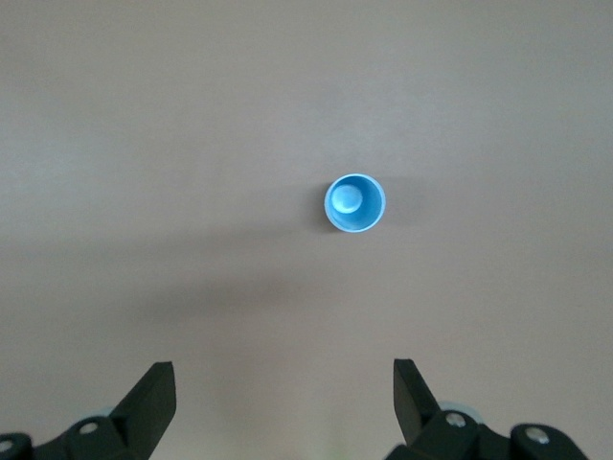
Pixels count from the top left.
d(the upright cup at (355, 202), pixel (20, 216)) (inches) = 21.7
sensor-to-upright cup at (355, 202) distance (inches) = 23.4
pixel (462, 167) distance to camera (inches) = 23.2
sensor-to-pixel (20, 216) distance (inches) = 23.9
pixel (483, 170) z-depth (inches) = 23.2
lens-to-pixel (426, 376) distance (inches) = 25.4
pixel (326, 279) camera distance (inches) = 24.4
